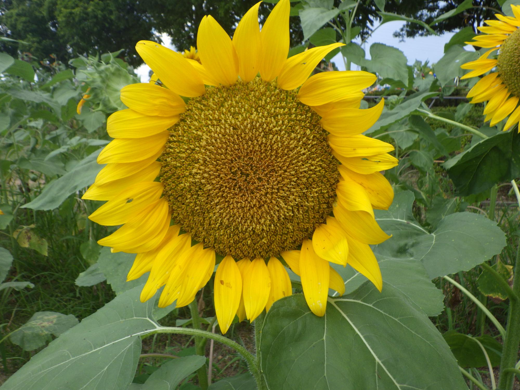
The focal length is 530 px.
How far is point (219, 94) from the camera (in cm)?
46.1
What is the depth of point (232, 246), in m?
0.47
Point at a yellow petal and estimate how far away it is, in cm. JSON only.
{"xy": [314, 278], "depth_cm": 44.4}
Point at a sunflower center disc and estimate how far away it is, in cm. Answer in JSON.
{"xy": [249, 170], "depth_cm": 45.3}
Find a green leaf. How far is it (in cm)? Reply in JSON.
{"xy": [439, 244], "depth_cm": 59.8}
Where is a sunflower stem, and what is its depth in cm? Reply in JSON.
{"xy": [453, 123], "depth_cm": 84.9}
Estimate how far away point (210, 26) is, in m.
0.44
